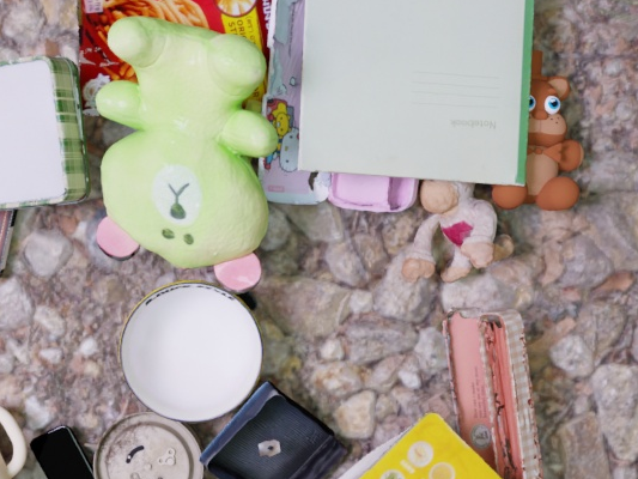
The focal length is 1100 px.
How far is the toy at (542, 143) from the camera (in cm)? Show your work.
Edge pixels: (541, 51), (495, 205)
Physical size: about 12.9 cm
Apparent size = sqrt((541 - 495)^2 + (205 - 51)^2) = 161 px
Depth = focal length * physical size / apparent size = 1100 * 12.9 / 161 = 88.1 cm
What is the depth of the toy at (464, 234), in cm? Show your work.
Edge pixels: (406, 251), (514, 251)
Physical size: about 8.7 cm
Apparent size = 514 - 406 = 108 px
Depth = focal length * physical size / apparent size = 1100 * 8.7 / 108 = 88.6 cm
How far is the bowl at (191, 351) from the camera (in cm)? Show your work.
Edge pixels: (119, 351), (263, 351)
Physical size: about 12.0 cm
Apparent size = 263 - 119 = 144 px
Depth = focal length * physical size / apparent size = 1100 * 12.0 / 144 = 91.7 cm
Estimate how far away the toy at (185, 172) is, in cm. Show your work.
Edge pixels: (185, 25), (185, 268)
Physical size: about 18.6 cm
Apparent size = 268 - 25 = 243 px
Depth = focal length * physical size / apparent size = 1100 * 18.6 / 243 = 84.2 cm
